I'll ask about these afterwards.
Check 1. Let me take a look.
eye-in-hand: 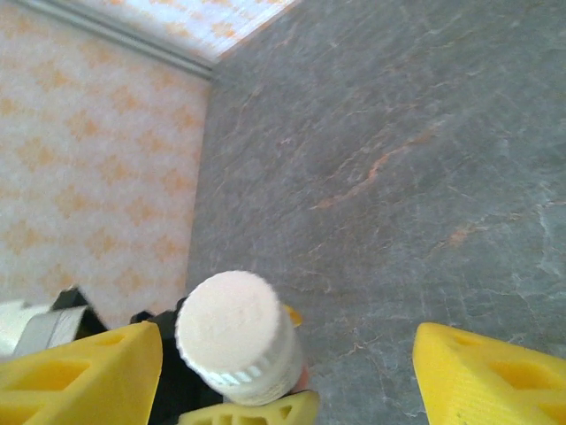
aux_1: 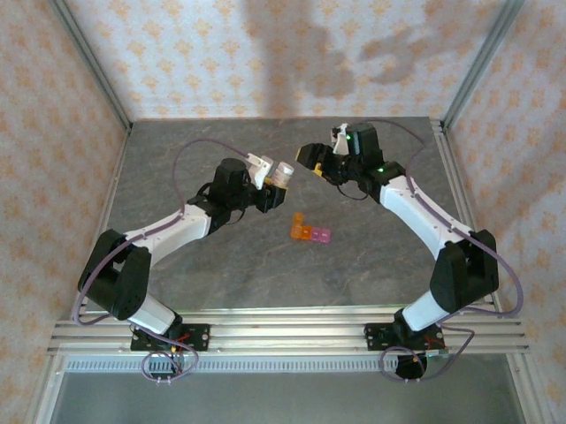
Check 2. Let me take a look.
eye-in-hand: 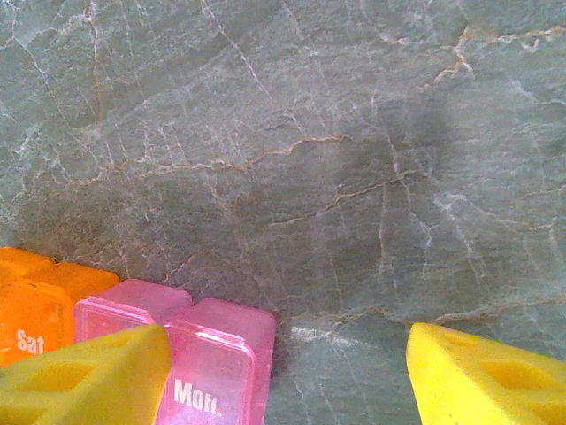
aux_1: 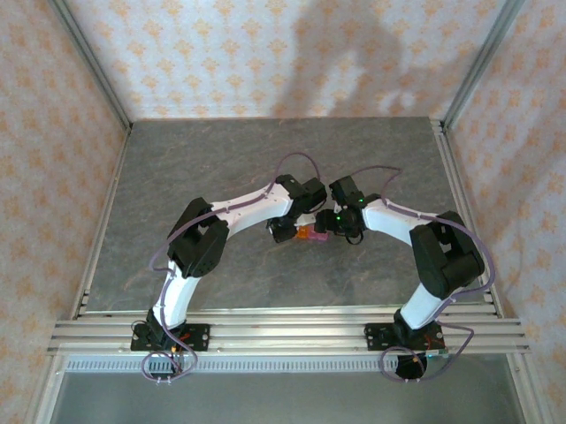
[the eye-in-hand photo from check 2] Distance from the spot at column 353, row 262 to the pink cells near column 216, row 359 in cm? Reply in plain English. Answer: That's roughly 4.5 cm.
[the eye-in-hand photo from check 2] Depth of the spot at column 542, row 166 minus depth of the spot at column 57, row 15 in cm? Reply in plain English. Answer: Close to -2.9 cm.
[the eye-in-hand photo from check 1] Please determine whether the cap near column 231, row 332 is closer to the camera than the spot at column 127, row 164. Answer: Yep.
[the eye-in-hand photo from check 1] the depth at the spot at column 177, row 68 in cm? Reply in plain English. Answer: The depth is 74.5 cm.
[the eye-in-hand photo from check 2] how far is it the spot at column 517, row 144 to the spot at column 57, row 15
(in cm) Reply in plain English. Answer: 14.1 cm or so.
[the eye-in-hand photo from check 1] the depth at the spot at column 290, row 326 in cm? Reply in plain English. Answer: That's 13.8 cm.
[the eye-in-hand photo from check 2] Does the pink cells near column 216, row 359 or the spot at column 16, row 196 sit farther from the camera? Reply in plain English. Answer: My answer is the spot at column 16, row 196.
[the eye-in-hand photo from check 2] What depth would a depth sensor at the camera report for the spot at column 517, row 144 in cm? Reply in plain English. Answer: Approximately 8.2 cm.
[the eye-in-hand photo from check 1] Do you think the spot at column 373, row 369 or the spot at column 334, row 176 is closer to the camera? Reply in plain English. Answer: The spot at column 373, row 369 is closer to the camera.
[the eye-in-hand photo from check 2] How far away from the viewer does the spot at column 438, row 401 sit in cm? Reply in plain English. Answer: 7.6 cm or so.
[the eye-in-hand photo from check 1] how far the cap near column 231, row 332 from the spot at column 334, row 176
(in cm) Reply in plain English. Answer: The distance is about 30.6 cm.
